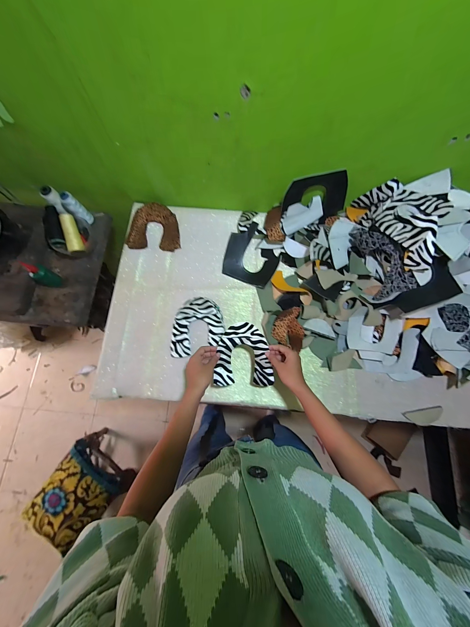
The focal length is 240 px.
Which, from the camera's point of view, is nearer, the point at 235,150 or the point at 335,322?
the point at 235,150

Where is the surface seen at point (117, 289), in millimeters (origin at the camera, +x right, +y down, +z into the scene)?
(-351, -73, 707)

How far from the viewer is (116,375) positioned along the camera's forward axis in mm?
646

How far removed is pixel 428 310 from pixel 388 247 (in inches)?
7.39

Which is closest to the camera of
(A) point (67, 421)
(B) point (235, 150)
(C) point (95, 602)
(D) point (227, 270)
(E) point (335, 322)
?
(C) point (95, 602)

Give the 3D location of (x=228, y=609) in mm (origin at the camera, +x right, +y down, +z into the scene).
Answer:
(-4, 194, 155)

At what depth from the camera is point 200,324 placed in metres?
0.674

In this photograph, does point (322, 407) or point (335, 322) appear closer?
point (322, 407)

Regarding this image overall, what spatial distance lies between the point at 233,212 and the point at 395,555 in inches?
31.56

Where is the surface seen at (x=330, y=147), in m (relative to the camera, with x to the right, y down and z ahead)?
(0.219, -0.381, 0.542)

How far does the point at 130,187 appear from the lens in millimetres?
730

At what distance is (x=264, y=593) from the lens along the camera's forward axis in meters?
0.159

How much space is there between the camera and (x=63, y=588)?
0.206 meters

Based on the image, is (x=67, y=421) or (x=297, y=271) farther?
(x=67, y=421)

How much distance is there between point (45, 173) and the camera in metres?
0.694

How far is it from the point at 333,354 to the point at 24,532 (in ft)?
5.449

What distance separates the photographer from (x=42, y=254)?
0.745 meters

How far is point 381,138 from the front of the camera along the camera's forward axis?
518mm

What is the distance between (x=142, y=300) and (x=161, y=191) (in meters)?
0.349

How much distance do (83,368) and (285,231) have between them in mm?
1353

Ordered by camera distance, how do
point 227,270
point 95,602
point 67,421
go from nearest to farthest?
1. point 95,602
2. point 227,270
3. point 67,421

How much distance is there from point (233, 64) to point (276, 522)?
65.4 cm

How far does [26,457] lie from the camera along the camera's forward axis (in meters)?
1.244
